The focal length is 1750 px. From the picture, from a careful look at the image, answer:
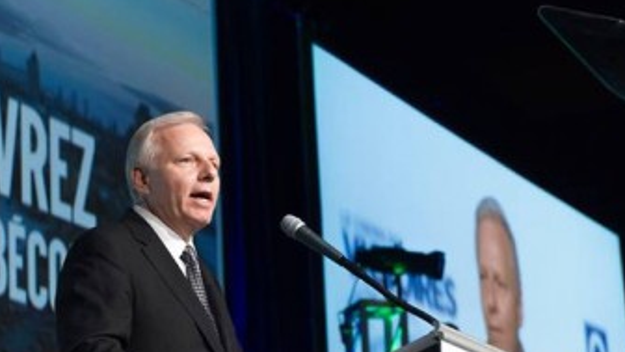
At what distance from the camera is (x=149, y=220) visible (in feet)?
9.40

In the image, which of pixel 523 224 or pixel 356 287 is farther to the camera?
pixel 523 224

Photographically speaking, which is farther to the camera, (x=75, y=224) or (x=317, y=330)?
(x=317, y=330)

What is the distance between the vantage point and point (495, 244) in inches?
250

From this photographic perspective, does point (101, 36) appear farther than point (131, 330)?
Yes

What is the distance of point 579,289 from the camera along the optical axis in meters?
7.01

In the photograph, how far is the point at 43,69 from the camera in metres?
4.26

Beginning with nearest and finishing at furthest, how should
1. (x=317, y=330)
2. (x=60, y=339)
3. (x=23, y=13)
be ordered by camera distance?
1. (x=60, y=339)
2. (x=23, y=13)
3. (x=317, y=330)

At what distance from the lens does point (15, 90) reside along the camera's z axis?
13.6ft

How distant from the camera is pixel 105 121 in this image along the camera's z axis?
4.49 m

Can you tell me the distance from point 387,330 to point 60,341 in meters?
2.96

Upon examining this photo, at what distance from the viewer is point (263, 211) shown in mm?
5397

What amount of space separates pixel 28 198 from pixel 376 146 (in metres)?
1.89

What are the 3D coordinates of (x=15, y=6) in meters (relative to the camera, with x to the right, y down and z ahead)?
(-0.72, -0.41, 4.21)

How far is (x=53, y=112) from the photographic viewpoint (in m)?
4.27

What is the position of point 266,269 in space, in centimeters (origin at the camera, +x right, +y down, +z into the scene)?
(-14, 28, 533)

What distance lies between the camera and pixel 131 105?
15.2ft

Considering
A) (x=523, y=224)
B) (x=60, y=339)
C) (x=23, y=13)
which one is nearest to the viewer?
(x=60, y=339)

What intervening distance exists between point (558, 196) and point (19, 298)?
368 cm

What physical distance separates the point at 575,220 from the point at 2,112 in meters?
3.61

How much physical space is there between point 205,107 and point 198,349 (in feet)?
7.74

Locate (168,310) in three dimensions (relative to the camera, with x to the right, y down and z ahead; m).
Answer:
(-0.23, 0.21, 2.73)

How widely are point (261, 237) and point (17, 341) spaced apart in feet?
4.74
